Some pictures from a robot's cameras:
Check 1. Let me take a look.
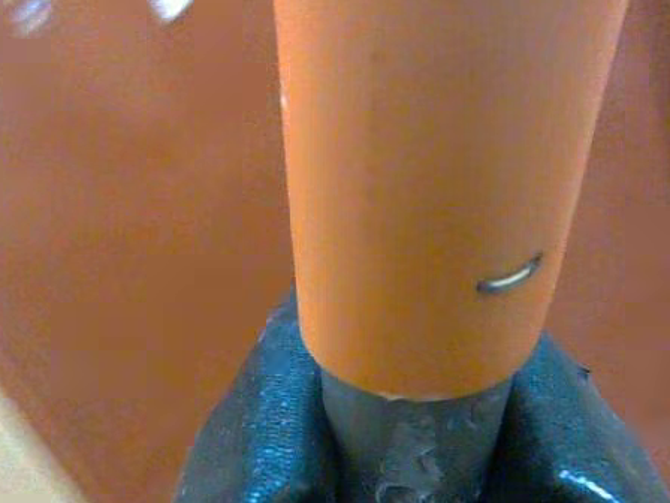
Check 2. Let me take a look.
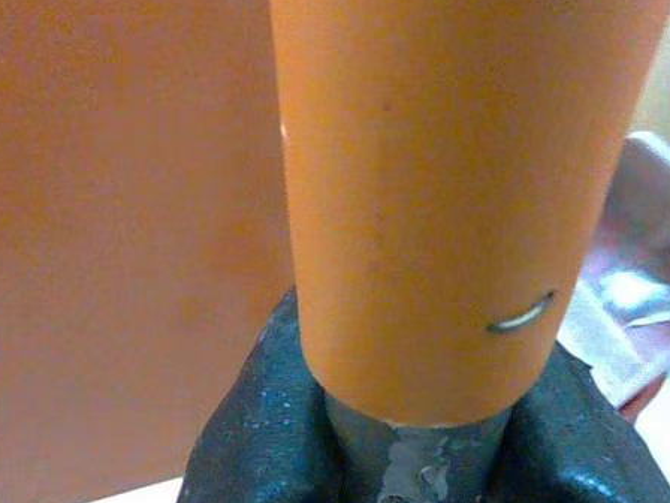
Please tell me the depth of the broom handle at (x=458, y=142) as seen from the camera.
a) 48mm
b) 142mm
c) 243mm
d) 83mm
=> a
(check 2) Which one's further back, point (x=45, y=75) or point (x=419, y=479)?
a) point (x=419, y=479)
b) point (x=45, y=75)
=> b
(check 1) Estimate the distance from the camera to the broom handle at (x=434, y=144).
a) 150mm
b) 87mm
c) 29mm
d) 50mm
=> d
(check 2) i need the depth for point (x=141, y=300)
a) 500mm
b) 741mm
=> b
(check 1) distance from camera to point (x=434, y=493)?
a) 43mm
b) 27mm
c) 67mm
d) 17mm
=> c
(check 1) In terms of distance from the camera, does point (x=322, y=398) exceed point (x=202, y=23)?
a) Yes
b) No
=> b
